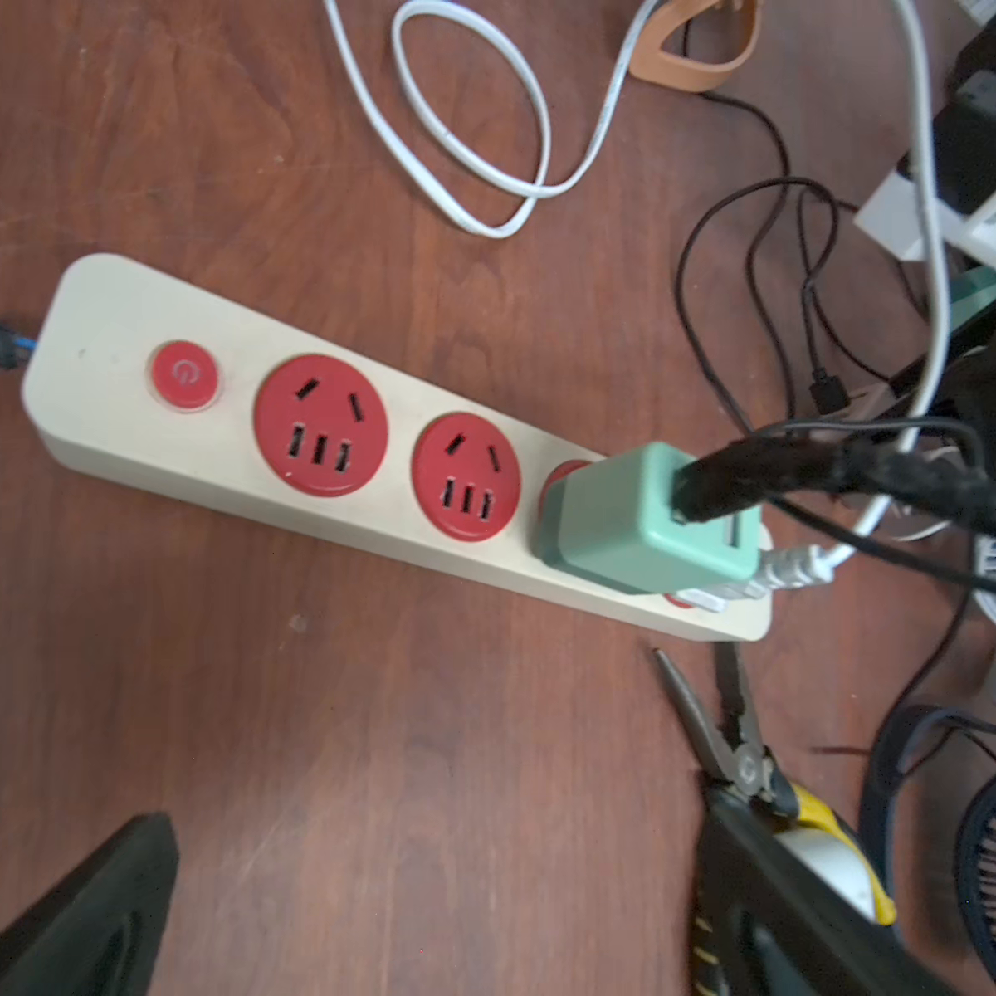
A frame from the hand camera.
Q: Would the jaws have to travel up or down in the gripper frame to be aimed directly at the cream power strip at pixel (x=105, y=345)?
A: Go up.
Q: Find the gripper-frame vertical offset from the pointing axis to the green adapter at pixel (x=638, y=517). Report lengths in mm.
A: The gripper should go 27 millimeters up.
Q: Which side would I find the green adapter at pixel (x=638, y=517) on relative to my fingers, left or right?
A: Going by the photo, right.
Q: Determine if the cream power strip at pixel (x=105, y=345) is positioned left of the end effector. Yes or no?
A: Yes
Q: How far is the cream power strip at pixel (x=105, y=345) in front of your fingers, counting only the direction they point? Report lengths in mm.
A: Roughly 69 millimeters.
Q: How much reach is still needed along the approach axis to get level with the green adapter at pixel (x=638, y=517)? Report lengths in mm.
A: Approximately 55 millimeters.
